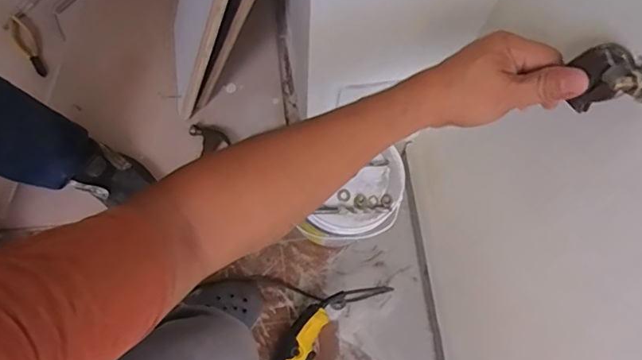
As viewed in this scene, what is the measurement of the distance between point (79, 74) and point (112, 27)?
0.385 feet

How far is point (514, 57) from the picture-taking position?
39.9 centimetres

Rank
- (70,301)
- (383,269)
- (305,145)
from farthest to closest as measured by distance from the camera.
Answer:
(383,269) > (305,145) > (70,301)

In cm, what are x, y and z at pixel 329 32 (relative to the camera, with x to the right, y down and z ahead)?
(0.8, -15.0, 52.0)

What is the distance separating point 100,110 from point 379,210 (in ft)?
2.006

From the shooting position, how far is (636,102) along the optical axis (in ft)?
1.163

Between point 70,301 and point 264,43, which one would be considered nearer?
point 70,301

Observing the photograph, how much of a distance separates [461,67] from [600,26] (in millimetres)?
99

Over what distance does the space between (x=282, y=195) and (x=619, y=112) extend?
0.817ft

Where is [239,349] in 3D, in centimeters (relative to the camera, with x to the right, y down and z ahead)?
(-7.4, 15.3, 44.7)

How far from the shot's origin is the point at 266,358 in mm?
875

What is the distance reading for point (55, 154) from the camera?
74.6 cm

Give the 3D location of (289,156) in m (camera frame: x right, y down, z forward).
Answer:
(-0.025, -0.018, 0.388)

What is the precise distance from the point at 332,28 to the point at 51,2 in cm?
81.0

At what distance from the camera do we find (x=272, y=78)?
100.7 cm

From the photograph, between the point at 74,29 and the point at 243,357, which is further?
the point at 74,29

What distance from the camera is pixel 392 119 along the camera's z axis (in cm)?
40.1

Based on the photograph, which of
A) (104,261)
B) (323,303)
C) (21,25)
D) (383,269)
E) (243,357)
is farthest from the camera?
(21,25)

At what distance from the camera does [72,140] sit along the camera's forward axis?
75.7cm

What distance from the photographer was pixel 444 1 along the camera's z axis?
0.509m

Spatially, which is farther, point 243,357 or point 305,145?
point 243,357

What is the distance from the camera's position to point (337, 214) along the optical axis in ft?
2.404

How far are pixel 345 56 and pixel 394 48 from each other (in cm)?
5.3
